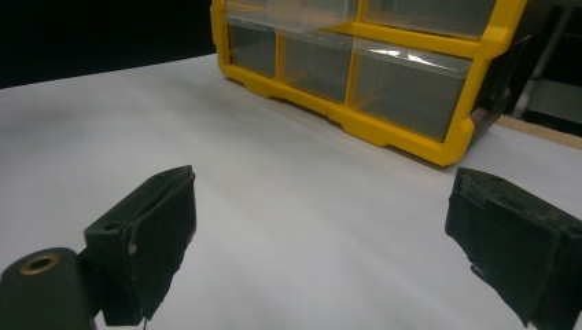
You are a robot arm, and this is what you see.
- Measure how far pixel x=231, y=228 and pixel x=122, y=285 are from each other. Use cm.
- 16.6cm
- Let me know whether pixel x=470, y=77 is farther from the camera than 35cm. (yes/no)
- No
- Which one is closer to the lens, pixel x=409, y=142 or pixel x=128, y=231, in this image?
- Pixel x=128, y=231
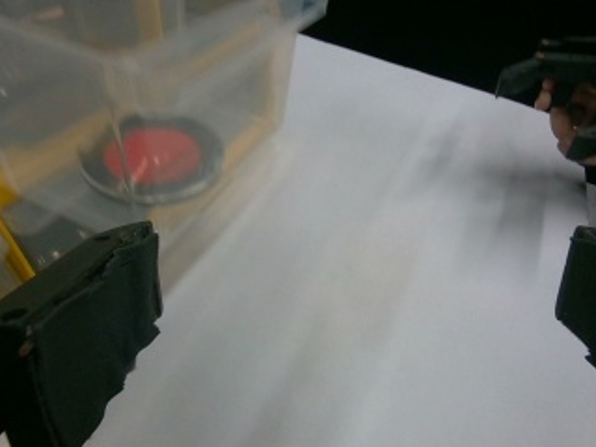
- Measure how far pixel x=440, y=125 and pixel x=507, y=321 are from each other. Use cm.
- 26.4cm
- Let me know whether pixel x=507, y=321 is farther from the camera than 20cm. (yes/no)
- Yes
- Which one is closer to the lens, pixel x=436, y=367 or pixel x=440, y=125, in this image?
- Pixel x=436, y=367
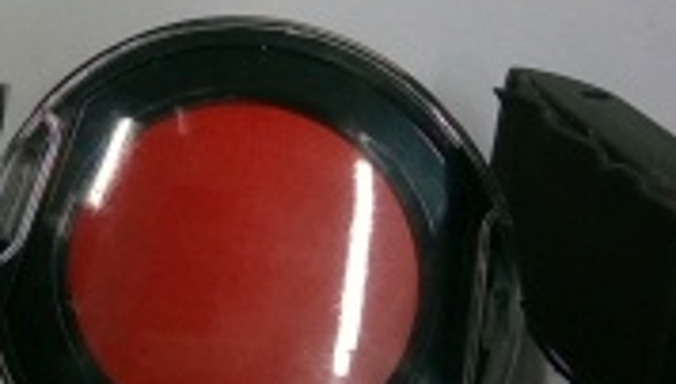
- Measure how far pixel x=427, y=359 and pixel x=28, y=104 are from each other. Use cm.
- 5.9cm
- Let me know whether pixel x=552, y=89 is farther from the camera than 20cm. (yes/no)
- No
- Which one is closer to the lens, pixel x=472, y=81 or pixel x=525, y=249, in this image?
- Pixel x=525, y=249
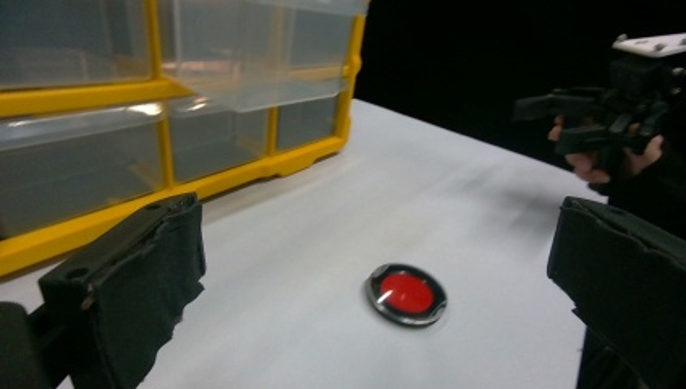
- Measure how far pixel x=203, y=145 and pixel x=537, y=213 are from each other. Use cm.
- 39.3cm
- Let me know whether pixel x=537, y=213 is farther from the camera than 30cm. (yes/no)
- Yes
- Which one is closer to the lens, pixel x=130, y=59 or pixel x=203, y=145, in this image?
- Pixel x=130, y=59
